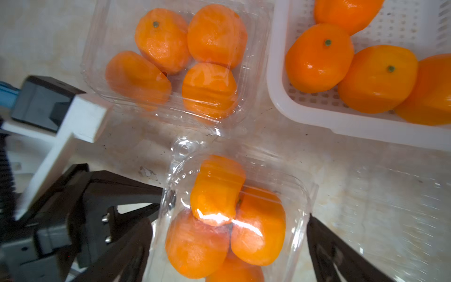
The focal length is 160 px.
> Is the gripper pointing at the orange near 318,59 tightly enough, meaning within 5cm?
no
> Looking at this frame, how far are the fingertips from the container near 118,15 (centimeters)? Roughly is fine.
approximately 35cm
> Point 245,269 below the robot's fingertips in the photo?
yes
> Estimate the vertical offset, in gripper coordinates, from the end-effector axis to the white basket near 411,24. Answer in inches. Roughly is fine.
up: 5in
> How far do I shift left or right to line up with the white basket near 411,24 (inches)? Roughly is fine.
right: 10in
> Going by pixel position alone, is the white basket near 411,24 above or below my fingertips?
above
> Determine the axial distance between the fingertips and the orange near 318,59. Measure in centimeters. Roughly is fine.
approximately 14cm
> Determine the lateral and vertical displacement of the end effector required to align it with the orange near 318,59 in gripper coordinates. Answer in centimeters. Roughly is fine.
right: 10cm; up: 8cm
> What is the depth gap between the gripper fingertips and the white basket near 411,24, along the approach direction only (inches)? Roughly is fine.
approximately 8in
